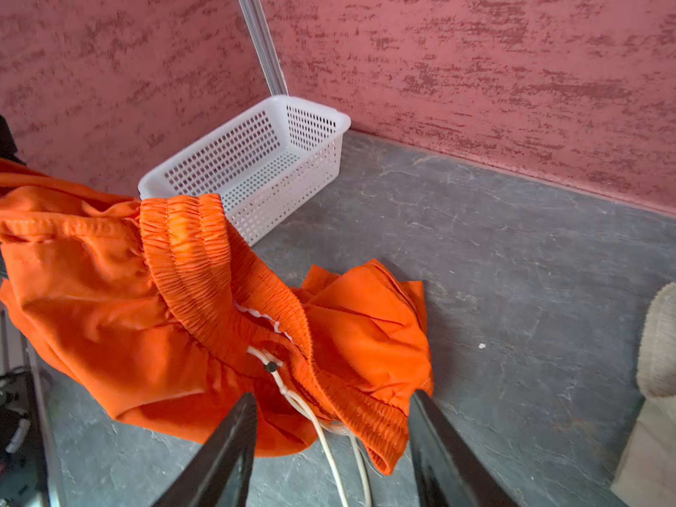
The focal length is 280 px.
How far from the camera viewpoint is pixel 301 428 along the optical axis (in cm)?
27.4

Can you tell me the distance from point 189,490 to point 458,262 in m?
0.395

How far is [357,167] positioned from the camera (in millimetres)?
581

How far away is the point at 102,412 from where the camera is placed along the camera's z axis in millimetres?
374

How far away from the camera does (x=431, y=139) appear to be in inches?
22.66

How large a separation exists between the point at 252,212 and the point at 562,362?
425 millimetres

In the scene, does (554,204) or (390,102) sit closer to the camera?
(554,204)

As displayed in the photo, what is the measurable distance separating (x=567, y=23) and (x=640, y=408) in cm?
39.2

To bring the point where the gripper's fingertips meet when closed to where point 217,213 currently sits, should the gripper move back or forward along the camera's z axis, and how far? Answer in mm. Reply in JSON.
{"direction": "forward", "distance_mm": 76}

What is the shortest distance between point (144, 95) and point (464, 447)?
759 mm

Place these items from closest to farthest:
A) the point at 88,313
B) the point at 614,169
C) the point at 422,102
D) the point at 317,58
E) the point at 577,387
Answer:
the point at 88,313 < the point at 577,387 < the point at 614,169 < the point at 422,102 < the point at 317,58

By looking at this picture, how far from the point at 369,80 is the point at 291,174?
28.5cm

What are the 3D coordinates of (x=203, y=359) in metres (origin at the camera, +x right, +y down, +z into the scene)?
(-0.092, 0.068, 0.194)

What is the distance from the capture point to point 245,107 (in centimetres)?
74.6

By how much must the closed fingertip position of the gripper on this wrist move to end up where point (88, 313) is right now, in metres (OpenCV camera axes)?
(-0.129, -0.018, 0.052)

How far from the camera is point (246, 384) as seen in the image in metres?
0.233

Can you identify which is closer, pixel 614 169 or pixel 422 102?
pixel 614 169

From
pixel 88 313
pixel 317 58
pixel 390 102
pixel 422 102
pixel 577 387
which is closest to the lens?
pixel 88 313

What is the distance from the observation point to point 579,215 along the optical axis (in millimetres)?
404

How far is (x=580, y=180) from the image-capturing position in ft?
1.453

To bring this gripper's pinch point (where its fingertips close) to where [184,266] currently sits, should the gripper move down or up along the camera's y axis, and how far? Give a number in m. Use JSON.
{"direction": "up", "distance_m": 0.041}

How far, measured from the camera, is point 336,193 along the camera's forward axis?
54.6cm

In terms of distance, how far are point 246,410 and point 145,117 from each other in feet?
2.345

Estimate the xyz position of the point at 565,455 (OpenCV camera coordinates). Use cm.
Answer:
(20.1, 16.7, 26.2)

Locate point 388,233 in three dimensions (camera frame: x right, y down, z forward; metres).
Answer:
(0.080, -0.031, 0.458)

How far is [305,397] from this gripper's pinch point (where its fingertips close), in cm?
18.9

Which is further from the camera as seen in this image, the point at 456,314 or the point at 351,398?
the point at 456,314
